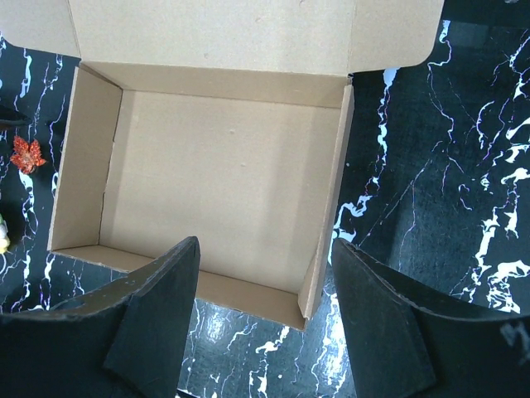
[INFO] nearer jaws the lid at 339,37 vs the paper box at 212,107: lid
